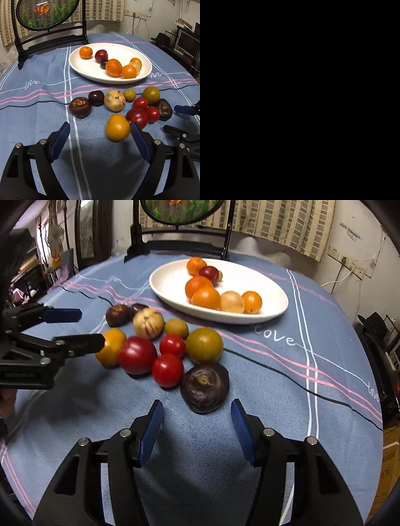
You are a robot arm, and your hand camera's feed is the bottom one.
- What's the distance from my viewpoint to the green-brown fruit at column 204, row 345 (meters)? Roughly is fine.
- 0.14m.
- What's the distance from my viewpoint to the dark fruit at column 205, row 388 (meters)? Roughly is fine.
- 0.13m.
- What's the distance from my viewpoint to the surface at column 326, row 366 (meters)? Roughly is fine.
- 0.17m.
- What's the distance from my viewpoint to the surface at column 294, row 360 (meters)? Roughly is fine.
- 0.17m.
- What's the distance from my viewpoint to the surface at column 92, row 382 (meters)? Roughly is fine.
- 0.14m.
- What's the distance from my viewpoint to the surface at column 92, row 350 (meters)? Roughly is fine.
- 0.11m.
